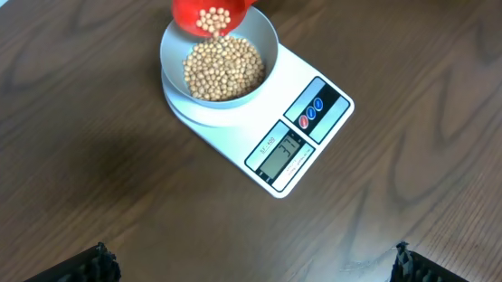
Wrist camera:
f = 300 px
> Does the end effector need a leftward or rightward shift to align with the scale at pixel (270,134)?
right
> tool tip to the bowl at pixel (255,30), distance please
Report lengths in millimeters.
292
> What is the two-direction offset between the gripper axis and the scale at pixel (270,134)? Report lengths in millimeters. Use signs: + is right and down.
[18, 49]
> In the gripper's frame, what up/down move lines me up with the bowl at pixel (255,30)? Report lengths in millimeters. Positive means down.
-61
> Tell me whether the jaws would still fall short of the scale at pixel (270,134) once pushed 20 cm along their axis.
Yes.
